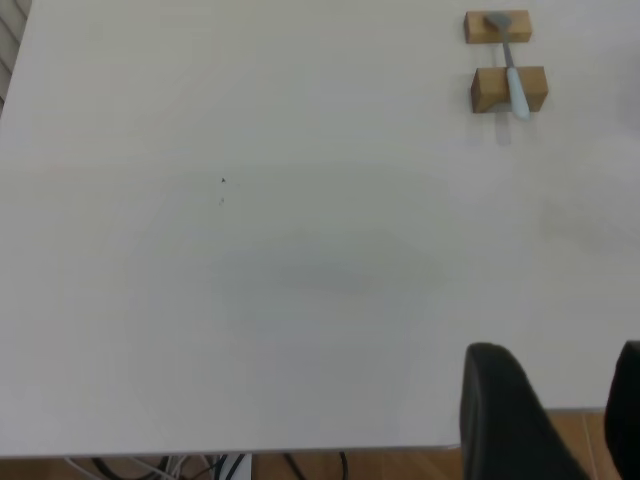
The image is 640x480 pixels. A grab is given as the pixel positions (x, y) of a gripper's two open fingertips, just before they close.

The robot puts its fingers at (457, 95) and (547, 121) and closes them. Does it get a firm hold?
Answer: Yes

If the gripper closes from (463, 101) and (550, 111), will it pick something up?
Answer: Yes

